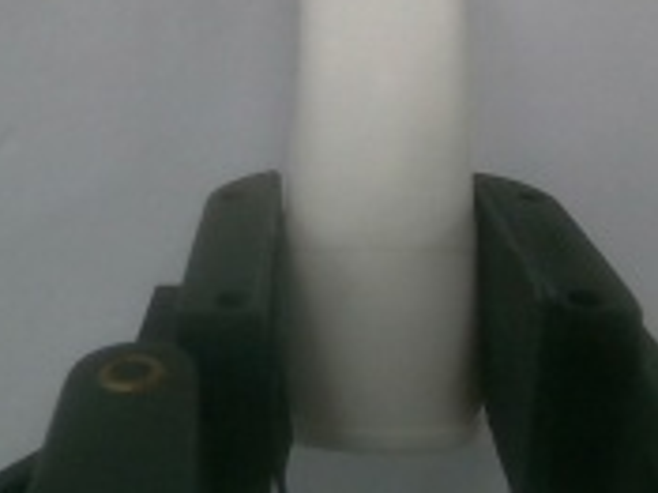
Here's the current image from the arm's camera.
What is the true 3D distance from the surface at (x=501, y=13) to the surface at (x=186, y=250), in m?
The distance is about 0.06 metres.
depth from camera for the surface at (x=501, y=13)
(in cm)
13 centimetres or so.
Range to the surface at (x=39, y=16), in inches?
5 inches.
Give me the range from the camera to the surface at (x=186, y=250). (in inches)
Somewhere near 5 inches.
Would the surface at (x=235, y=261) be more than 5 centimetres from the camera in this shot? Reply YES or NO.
YES
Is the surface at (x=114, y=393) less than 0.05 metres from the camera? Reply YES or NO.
NO
